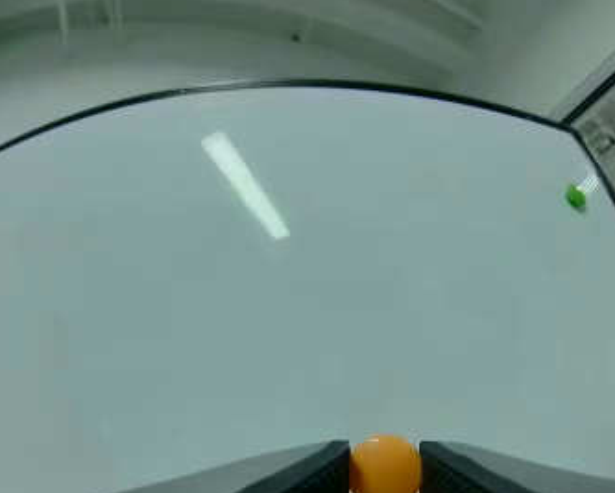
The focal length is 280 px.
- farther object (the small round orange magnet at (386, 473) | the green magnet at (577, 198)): the green magnet
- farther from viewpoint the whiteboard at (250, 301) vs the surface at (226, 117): the surface at (226, 117)
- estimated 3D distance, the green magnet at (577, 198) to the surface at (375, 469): 342 millimetres
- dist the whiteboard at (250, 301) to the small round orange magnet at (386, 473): 136 millimetres
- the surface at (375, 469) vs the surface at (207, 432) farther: the surface at (207, 432)
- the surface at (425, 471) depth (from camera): 73 millimetres
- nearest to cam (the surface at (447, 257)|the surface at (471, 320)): the surface at (471, 320)
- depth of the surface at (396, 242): 206 millimetres
